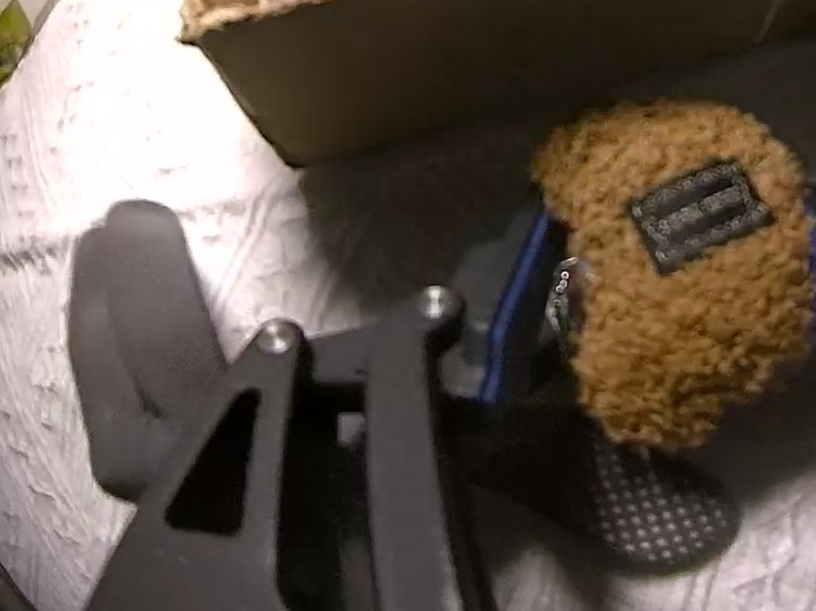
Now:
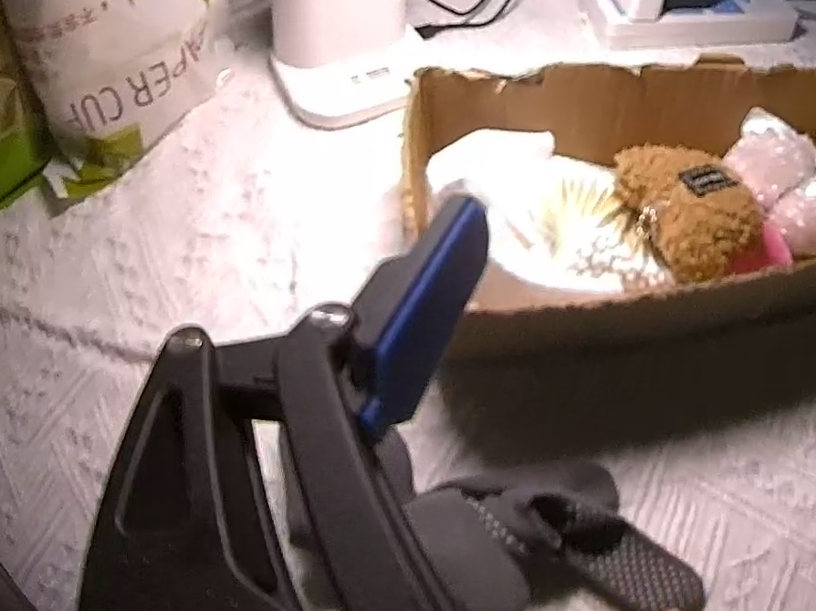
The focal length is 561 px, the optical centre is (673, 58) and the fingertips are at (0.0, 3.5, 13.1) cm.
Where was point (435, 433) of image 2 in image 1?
[301, 271]
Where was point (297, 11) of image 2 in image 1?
out of view
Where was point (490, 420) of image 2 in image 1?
[372, 237]
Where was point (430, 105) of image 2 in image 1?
out of view
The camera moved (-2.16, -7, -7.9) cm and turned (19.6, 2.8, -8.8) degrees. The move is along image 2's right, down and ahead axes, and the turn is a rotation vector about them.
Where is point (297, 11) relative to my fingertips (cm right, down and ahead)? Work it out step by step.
In image 1: out of view, so can't triangulate
Depth: about 26.8 cm
Right of the camera: about -21.6 cm
Down from the camera: about -2.7 cm
Offset = (right, down, depth) - fingertips = (-21.6, -2.7, 26.8) - (0.0, 3.5, 13.1) = (-21.6, -6.2, 13.7) cm
Between the fingers? no
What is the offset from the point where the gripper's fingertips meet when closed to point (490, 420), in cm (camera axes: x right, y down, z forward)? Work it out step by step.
In image 1: (372, 237)
Lens distortion: noticeable, but triangulation still works here
With the camera's turn undone = (372, 237) rotated by (-19.6, -2.8, 8.8) degrees = (230, 428)
Parallax in x = 230 - 490 = -260 px
Pixels from centre = 230 - 673 = -443 px
Depth = (focal length * move right - pixels from centre * move ahead) / parallax = (561 * (-2.16) - (-443) * (-7.9)) / (-260) = (-1211.76 - 3499.7) / (-260) = -4711.46 / (-260) = 18.1 cm
Right of the camera: about -7.3 cm
Down from the camera: about 14.5 cm
Offset = (right, down, depth) - fingertips = (-7.3, 14.5, 18.1) - (0.0, 3.5, 13.1) = (-7.3, 11.0, 5.0) cm
Between the fingers? no
